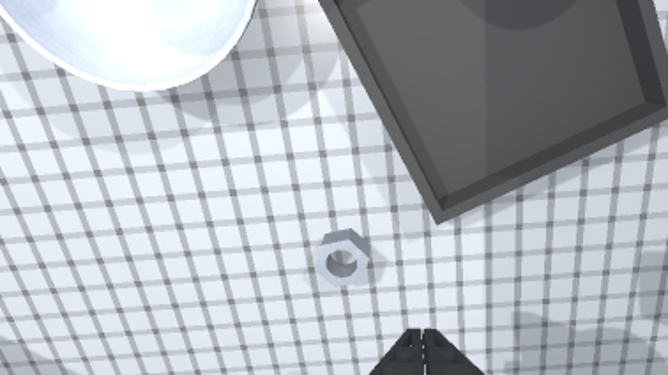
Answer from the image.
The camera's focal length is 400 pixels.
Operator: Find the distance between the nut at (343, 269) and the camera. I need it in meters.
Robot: 0.274
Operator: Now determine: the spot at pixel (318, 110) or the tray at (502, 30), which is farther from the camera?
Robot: spot at pixel (318, 110)
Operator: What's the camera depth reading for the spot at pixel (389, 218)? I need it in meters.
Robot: 0.264
